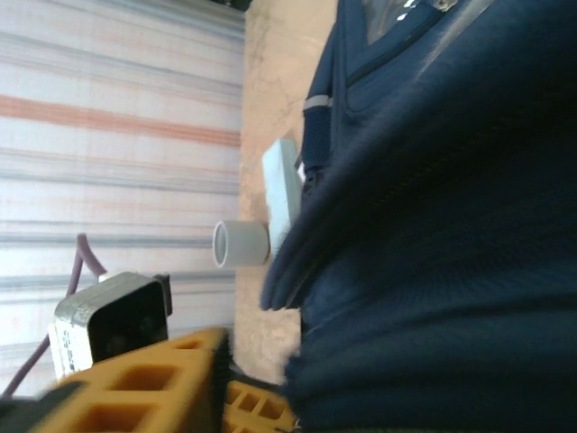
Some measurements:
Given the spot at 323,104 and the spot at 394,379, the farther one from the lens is the spot at 323,104.
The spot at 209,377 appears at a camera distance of 81 mm.
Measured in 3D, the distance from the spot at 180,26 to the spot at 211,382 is 776 mm.
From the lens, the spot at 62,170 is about 619 mm away.
